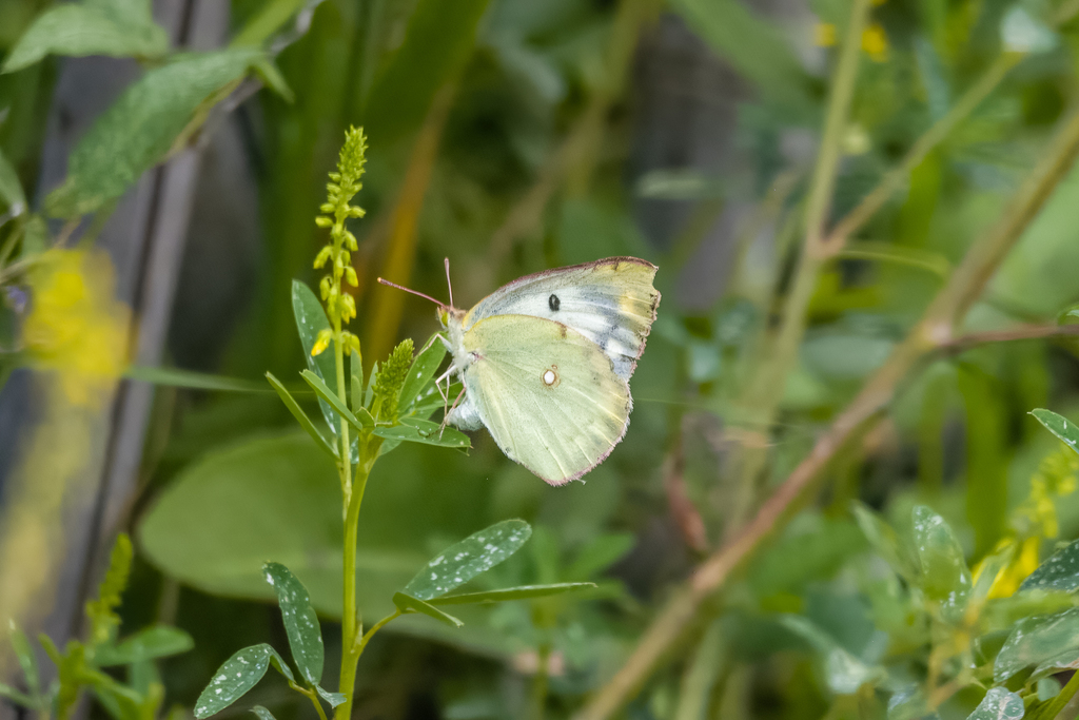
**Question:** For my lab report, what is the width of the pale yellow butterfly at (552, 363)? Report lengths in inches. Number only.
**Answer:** 1.2

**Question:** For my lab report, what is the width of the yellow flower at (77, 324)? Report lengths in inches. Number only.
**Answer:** 0.7

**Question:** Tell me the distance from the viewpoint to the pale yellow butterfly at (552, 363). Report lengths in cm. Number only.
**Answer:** 13.6

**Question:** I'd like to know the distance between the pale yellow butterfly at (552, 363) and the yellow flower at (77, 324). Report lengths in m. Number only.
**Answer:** 0.080

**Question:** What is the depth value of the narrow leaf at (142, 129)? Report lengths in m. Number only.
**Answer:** 0.153

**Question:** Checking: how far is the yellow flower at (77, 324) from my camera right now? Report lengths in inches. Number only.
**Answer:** 6.2

